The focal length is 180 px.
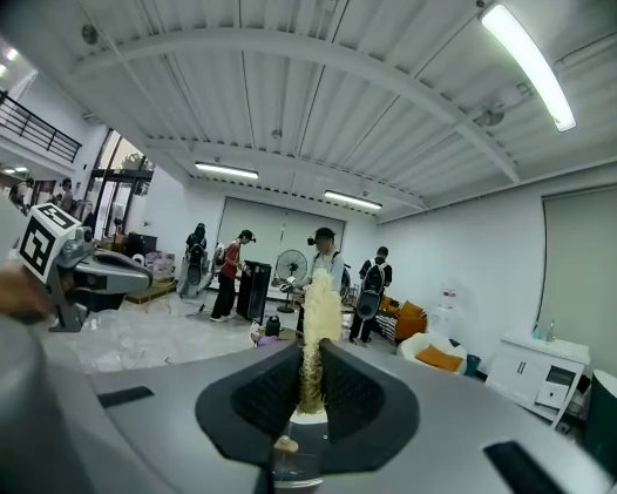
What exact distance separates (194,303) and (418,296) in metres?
4.575

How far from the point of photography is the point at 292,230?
4.962 m

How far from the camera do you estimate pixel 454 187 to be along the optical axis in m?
2.434

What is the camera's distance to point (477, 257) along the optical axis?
2060 millimetres

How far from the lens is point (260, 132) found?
89.82 inches

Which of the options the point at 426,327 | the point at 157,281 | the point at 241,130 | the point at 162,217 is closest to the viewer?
the point at 241,130

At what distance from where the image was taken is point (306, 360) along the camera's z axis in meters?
0.094

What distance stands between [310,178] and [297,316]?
3.046 m

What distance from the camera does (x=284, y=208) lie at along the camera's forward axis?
4.936 m

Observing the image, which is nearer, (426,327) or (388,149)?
(388,149)

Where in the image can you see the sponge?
(317,313)

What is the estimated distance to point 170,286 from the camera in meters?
3.478

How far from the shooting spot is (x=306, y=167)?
113.60 inches

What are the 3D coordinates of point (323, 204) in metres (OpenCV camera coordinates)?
(0.412, -1.210, 4.973)

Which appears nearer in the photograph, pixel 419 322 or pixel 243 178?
pixel 419 322

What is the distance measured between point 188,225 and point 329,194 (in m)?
3.922

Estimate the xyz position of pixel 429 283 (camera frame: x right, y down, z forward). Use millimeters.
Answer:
(2307, 680, 2902)

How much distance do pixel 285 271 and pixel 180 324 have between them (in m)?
2.492
